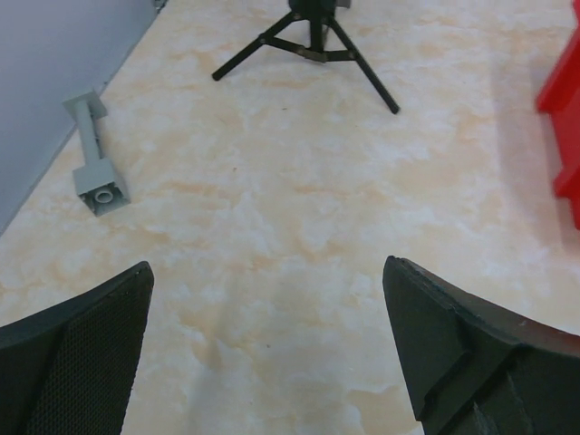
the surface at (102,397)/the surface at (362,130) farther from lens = the surface at (362,130)
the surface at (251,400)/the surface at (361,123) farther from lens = the surface at (361,123)
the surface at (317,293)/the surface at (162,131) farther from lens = the surface at (162,131)
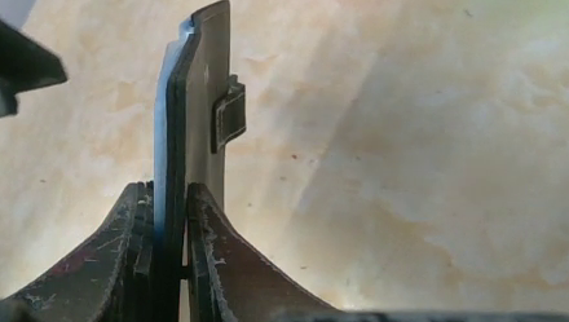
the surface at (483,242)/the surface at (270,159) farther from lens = the surface at (270,159)
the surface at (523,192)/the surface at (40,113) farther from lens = the surface at (40,113)
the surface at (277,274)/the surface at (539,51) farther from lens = the surface at (539,51)
